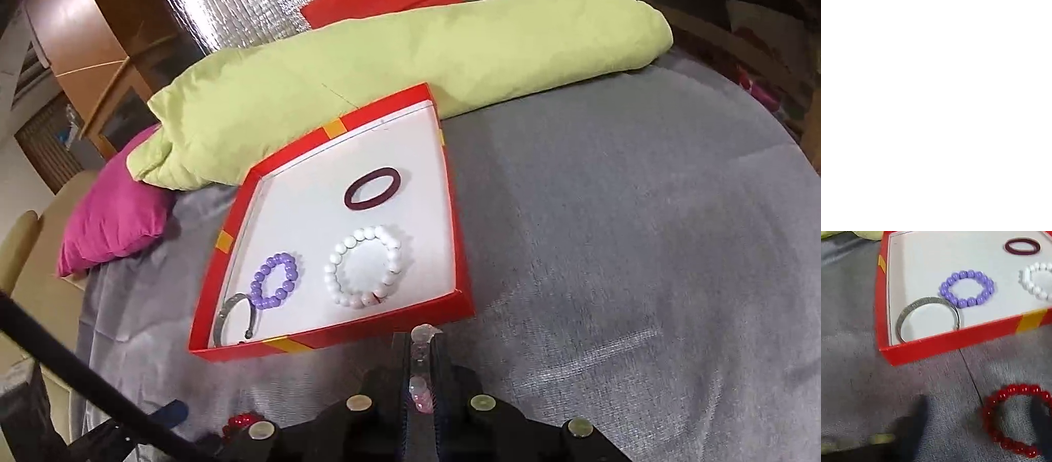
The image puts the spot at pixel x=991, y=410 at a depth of fifteen centimetres.
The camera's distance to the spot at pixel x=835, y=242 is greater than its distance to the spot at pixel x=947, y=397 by nineteen centimetres.
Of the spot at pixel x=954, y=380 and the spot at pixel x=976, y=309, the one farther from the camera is the spot at pixel x=976, y=309.
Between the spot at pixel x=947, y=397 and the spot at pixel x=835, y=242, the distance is thirty-eight centimetres.
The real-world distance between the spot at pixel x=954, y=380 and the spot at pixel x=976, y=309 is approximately eight centimetres.
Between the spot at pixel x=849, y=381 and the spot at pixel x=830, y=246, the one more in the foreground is the spot at pixel x=849, y=381.
